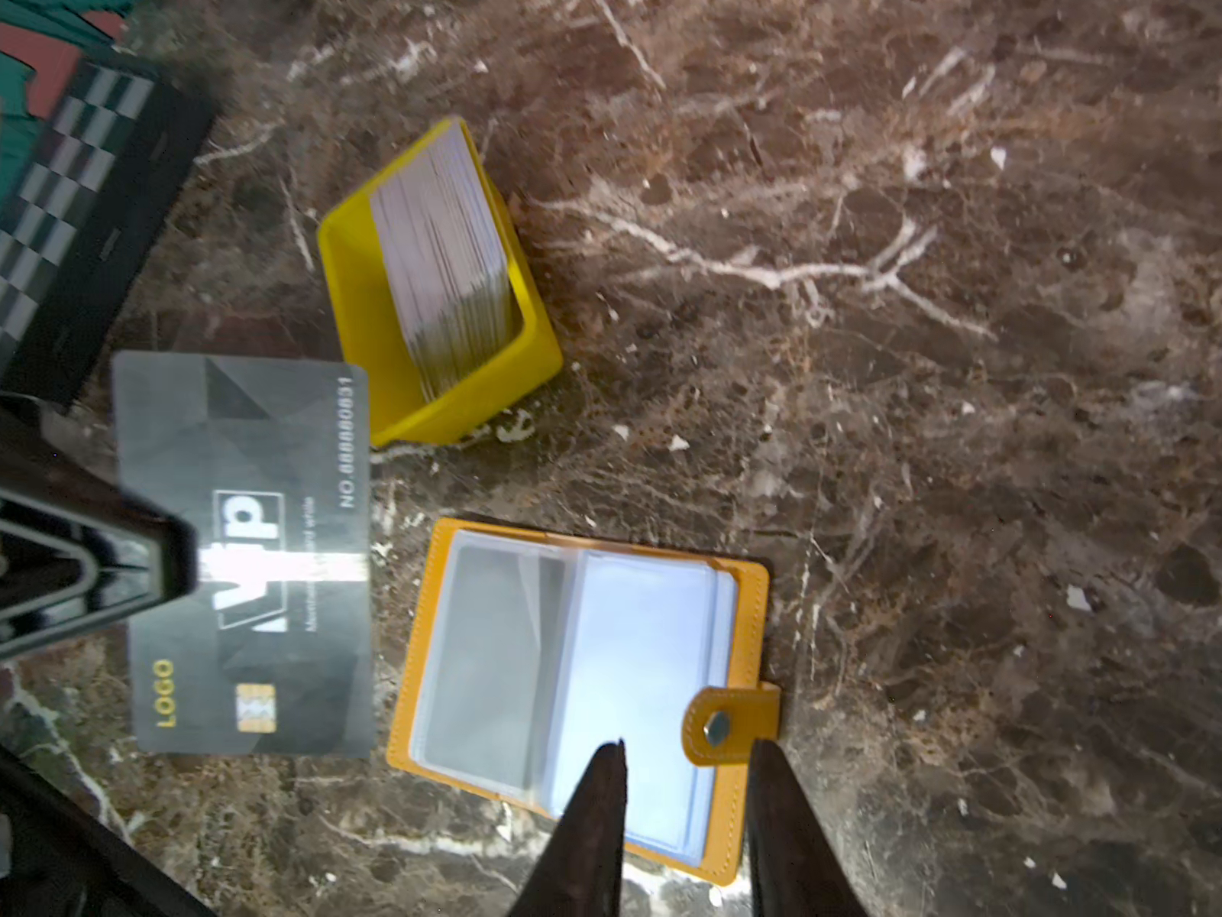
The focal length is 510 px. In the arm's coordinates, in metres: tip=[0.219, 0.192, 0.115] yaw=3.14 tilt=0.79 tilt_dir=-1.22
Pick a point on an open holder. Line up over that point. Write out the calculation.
Open holder: pixel (751, 620)
Where the gripper would land: (761, 703)
Offset right in the picture: about -0.006 m
Offset up in the picture: about 0.025 m
Picture right, in the arm's axes = (cos(yaw), sin(yaw)) = (cos(3.14), sin(3.14)) = (-1.000, 0.002)
Picture up, in the arm's axes = (-sin(yaw), cos(yaw)) = (-0.002, -1.000)
Move = offset right * picture right + offset up * picture up = -0.006 * (-1.000, 0.002) + 0.025 * (-0.002, -1.000) = (0.006, -0.025) m
Target = tip + move = (0.219, 0.192) + (0.006, -0.025) = (0.225, 0.167) m
Length of the move = sqrt(0.006^2 + (-0.025)^2) = 0.026 m
Lined up already (within 0.02 m)? 0.026 >= 0.02, so no
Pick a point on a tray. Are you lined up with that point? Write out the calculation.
Tray: pixel (351, 318)
Where the gripper would land: (761, 703)
Offset right in the picture: about -0.188 m
Offset up in the picture: about 0.160 m
Picture right, in the arm's axes = (cos(yaw), sin(yaw)) = (cos(3.14), sin(3.14)) = (-1.000, 0.002)
Picture up, in the arm's axes = (-sin(yaw), cos(yaw)) = (-0.002, -1.000)
Move = offset right * picture right + offset up * picture up = -0.188 * (-1.000, 0.002) + 0.160 * (-0.002, -1.000) = (0.188, -0.160) m
Target = tip + move = (0.219, 0.192) + (0.188, -0.160) = (0.407, 0.032) m
Length of the move = sqrt(0.188^2 + (-0.160)^2) = 0.247 m
Lined up (within 0.02 m)? 0.247 >= 0.02, so no
